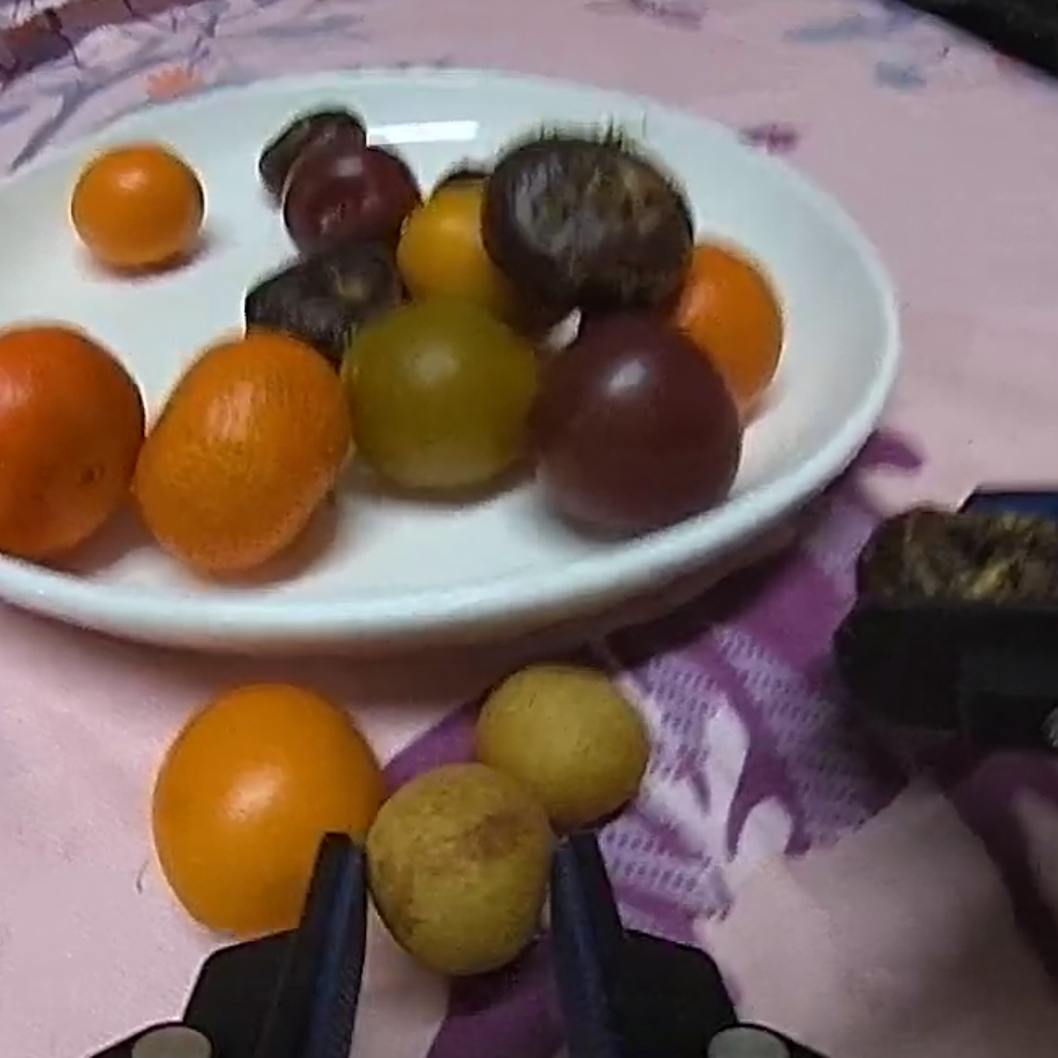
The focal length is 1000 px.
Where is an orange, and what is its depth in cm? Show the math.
Position in the image: (266, 772)
Opposite edges: (180, 900), (333, 705)
Span in pixels = sqrt((333 - 180)^2 + (900 - 705)^2) = 248 px
Actual span ≈ 3.6 cm
Distance from the camera = focal length * actual span / span in pixels = 1000 * 3.6 / 248 = 14.5 cm
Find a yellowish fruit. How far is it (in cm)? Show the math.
Position in the image: (563, 728)
Opposite edges: (502, 683), (634, 795)
Span in pixels = sqrt((634 - 502)^2 + (795 - 683)^2) = 173 px
Actual span ≈ 2.7 cm
Distance from the camera = focal length * actual span / span in pixels = 1000 * 2.7 / 173 = 15.6 cm
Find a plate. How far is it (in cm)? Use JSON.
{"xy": [752, 201], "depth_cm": 26.1}
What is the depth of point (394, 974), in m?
0.15
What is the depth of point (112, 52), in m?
0.45
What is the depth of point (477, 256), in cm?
19.3
